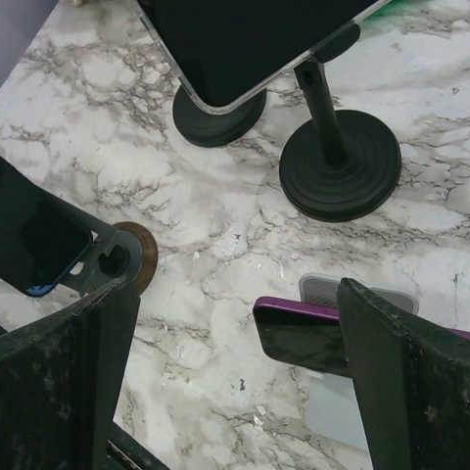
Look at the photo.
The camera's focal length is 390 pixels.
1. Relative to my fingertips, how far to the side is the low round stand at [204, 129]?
Just about 1.7 inches to the left.
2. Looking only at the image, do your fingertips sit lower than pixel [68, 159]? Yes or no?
Yes.
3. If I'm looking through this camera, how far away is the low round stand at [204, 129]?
The camera is 16.4 inches from the low round stand at [204, 129].
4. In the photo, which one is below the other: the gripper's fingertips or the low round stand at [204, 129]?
The gripper's fingertips appear below the low round stand at [204, 129] in the photo.
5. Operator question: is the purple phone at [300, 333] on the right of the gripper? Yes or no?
Yes
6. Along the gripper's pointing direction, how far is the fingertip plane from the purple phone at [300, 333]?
That'd be 1.0 inches.
